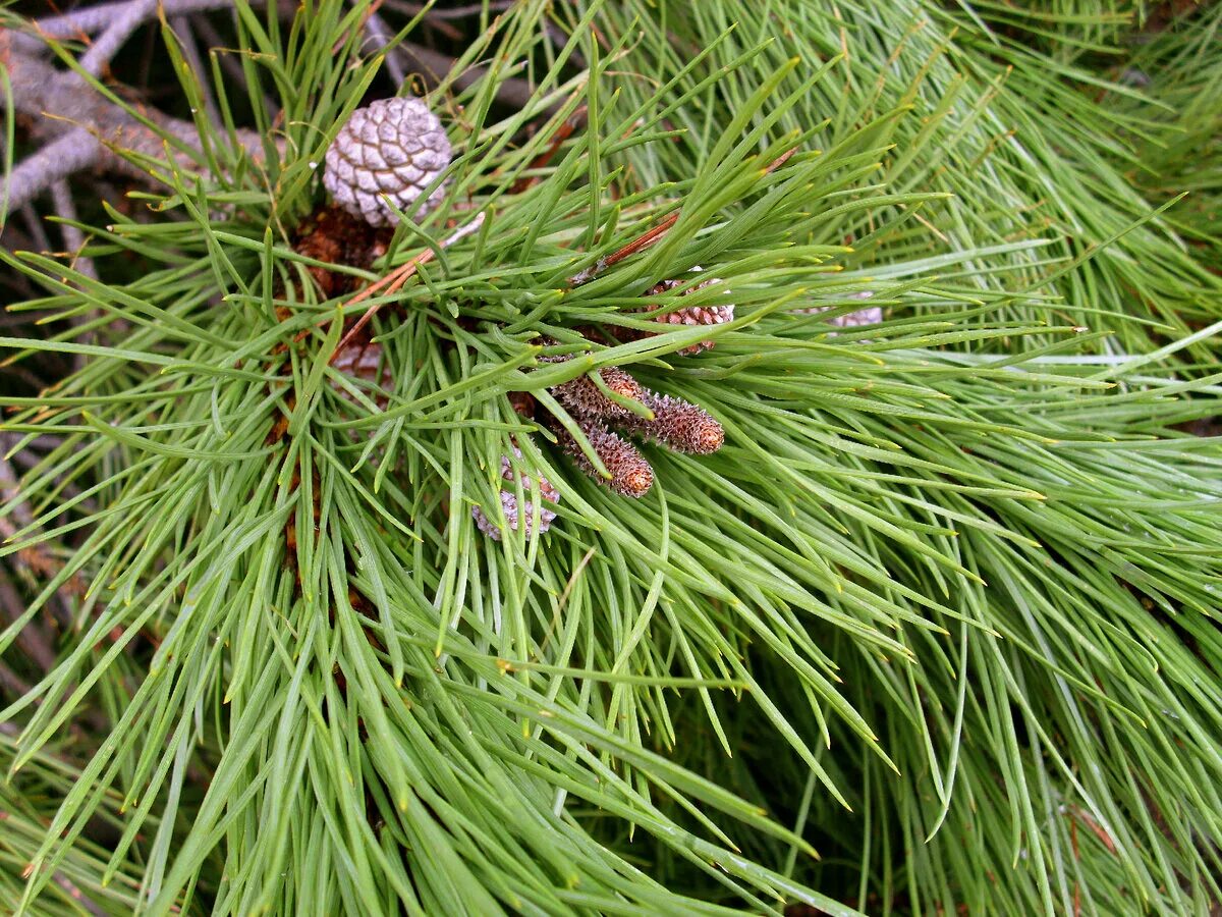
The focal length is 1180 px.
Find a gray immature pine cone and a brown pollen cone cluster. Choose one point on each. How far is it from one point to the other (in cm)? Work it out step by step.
Gray immature pine cone: at (386, 160), depth ≈ 26.2 cm
Brown pollen cone cluster: at (617, 416), depth ≈ 23.2 cm
Offset across the image ≈ 7.7 cm
Depth offset = 26.2 - 23.2 = 3.0 cm
Total distance = √(offset across the image² + depth offset²) = √(7.7² + 3.0²) = 8.3 cm
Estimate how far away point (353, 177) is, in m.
0.264
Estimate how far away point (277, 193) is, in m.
0.272
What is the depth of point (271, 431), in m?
0.254
